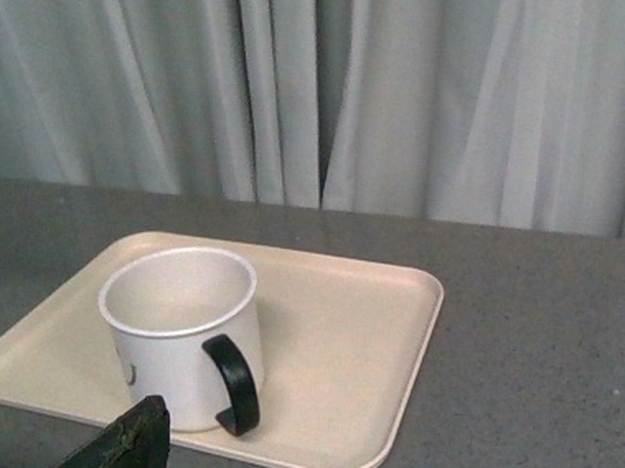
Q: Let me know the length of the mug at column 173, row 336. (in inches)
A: I make the mug at column 173, row 336 about 4.7 inches.
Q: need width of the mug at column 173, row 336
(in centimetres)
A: Around 8.4 centimetres across.
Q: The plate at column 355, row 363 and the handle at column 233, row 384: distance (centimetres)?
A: It's about 12.6 centimetres.
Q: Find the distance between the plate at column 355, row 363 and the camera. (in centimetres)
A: It's roughly 47.7 centimetres from the lens.
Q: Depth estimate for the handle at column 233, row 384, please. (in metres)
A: It's 0.368 metres away.
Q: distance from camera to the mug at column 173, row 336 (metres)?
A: 0.375 metres from the camera.
